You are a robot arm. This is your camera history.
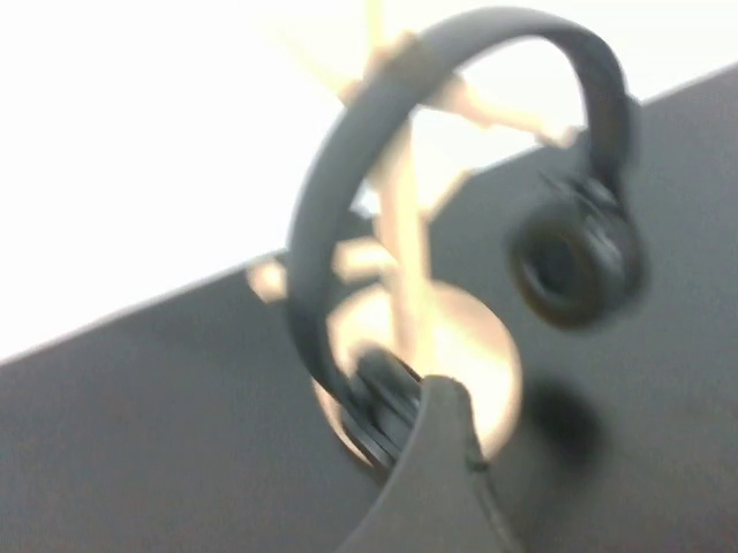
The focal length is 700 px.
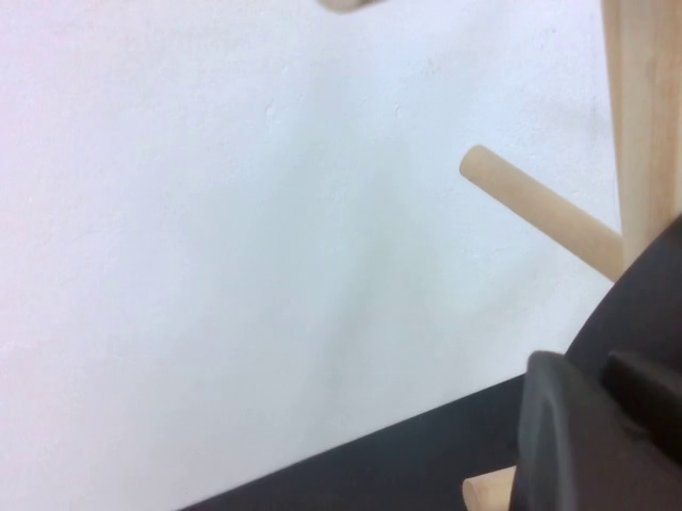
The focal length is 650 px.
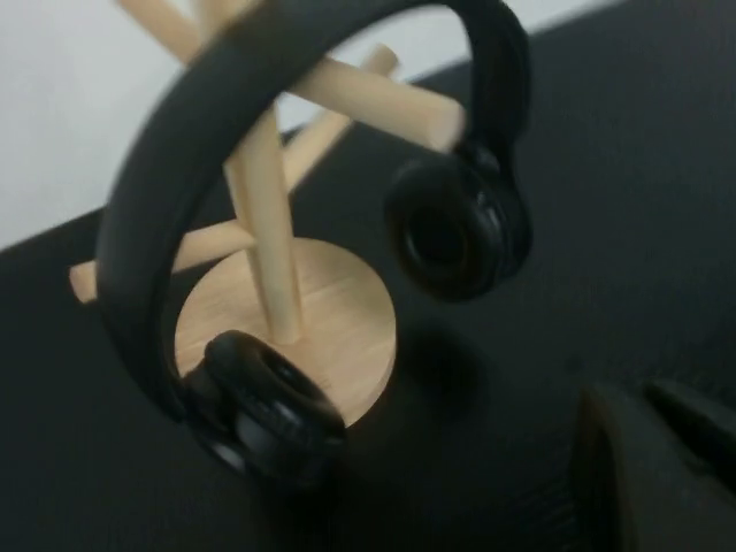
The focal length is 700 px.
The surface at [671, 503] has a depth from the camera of 7.5 cm.
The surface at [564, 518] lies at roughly 31.2 cm from the camera.
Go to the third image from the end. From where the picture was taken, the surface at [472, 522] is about 7.0 cm away.
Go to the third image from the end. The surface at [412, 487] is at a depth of 7.8 cm.
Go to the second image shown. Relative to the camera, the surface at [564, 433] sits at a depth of 8.4 cm.
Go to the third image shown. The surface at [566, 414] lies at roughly 34.1 cm from the camera.
